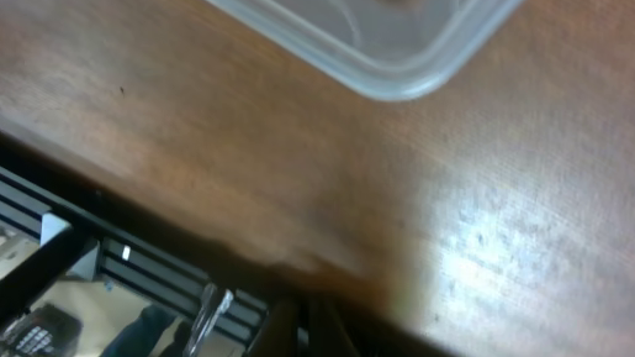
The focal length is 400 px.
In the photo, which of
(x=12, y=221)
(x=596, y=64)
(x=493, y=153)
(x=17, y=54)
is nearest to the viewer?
(x=596, y=64)

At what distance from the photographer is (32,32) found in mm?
234

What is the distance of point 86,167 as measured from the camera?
0.908 feet

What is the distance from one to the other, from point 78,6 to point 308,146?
0.156m

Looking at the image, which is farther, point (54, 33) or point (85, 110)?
point (85, 110)

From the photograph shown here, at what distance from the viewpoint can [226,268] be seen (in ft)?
0.957

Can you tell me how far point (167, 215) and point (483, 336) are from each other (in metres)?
0.237

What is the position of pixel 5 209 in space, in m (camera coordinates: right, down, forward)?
(-0.235, 0.023, 0.287)

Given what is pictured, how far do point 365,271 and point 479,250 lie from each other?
73mm

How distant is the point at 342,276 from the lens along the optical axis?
11.00 inches

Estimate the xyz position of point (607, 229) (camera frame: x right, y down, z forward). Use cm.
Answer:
(16.0, 2.8, 22.8)

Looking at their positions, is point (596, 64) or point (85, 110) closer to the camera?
point (596, 64)

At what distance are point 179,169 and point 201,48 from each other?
3.29 inches

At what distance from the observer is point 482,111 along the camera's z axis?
0.210 metres

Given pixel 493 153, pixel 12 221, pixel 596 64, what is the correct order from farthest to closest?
1. pixel 12 221
2. pixel 493 153
3. pixel 596 64

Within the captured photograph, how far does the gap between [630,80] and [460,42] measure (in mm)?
79

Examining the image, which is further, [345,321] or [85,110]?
[345,321]

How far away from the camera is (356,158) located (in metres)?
0.236

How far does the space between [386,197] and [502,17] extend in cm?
11.1

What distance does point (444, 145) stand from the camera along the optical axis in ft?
0.729

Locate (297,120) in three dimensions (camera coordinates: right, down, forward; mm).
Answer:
(-12, -33, 231)

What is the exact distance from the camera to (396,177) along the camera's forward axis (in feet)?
0.776

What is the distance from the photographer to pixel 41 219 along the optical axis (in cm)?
28.5
